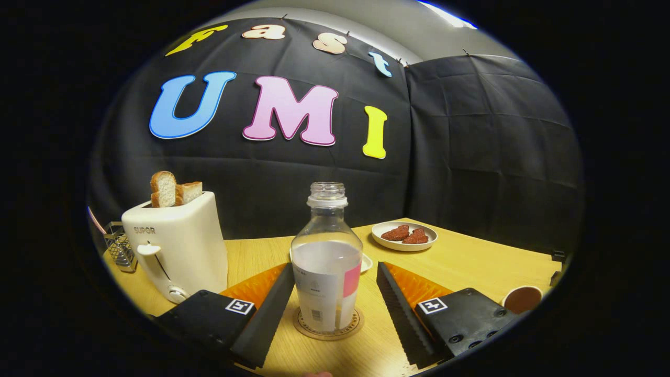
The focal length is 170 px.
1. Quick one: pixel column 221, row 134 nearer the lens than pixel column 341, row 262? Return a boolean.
false
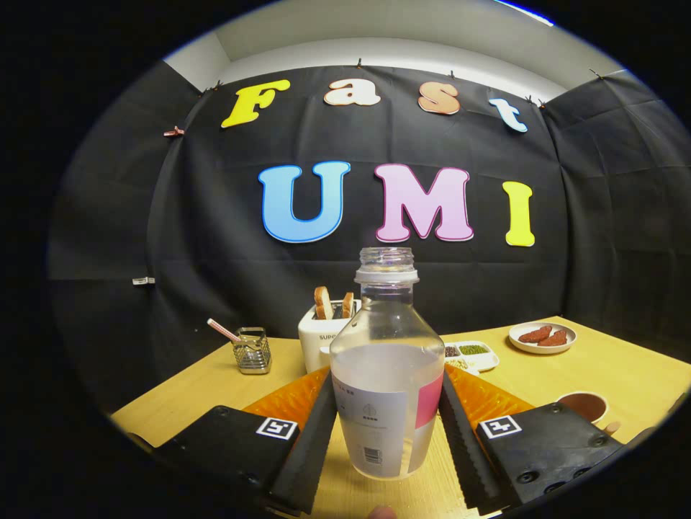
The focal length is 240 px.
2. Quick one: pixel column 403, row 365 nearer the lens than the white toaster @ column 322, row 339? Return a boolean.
true
